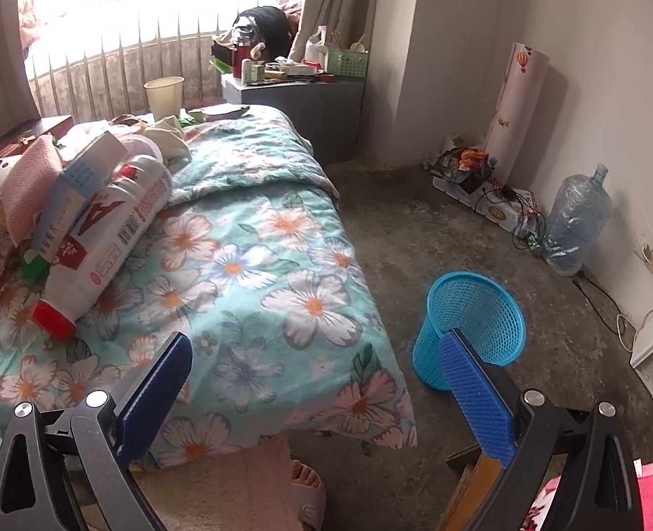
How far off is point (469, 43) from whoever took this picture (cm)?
around 109.5 cm
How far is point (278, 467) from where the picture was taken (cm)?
around 24.3 cm
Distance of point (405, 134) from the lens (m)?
around 1.361 m
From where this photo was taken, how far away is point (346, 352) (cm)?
around 21.8 cm
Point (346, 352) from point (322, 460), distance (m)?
around 0.502 m
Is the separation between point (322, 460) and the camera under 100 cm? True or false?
true
